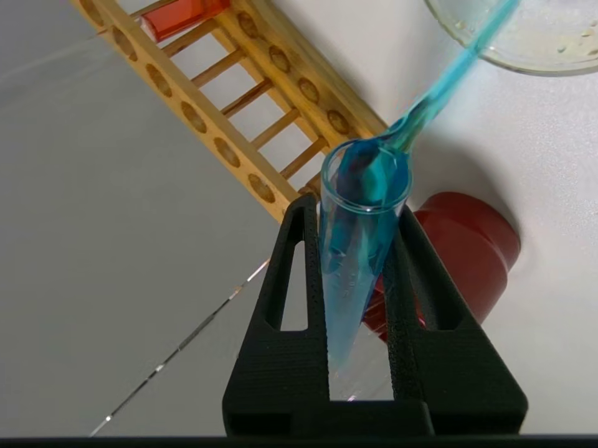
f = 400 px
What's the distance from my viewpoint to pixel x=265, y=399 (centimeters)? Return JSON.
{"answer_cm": 6.9}
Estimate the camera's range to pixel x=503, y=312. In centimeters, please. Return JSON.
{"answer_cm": 32.5}
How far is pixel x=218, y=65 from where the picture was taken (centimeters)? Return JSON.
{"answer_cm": 28.9}
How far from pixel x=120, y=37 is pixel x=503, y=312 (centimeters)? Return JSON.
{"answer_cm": 34.1}
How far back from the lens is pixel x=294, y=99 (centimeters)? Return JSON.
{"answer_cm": 29.4}
